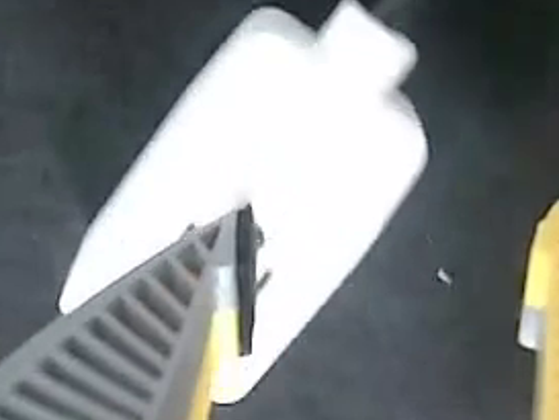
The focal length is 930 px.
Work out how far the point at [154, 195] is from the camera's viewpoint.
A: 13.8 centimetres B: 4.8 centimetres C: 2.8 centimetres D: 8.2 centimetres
A
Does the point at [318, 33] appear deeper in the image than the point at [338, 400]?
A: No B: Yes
A
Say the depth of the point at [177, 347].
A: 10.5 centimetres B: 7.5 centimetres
A
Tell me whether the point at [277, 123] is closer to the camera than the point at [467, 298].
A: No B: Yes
B
